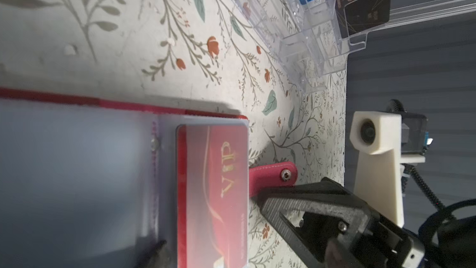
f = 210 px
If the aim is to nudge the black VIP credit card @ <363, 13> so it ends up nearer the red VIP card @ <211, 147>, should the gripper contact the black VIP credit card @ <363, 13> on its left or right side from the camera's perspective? right
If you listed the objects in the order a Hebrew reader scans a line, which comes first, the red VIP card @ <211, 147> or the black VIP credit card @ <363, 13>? the black VIP credit card
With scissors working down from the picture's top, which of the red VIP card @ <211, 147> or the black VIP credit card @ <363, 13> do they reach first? the black VIP credit card
